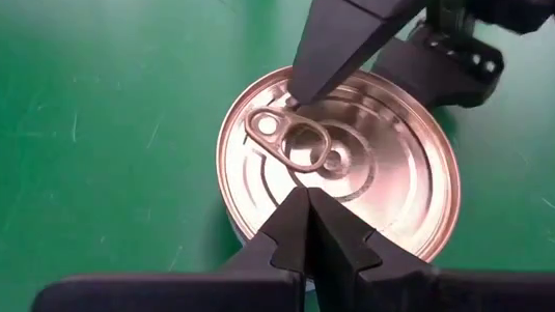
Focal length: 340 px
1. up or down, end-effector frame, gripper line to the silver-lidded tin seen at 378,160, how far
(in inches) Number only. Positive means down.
-0.4
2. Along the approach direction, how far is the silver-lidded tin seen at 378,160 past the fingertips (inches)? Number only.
0.6
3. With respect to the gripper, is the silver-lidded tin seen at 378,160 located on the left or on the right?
right
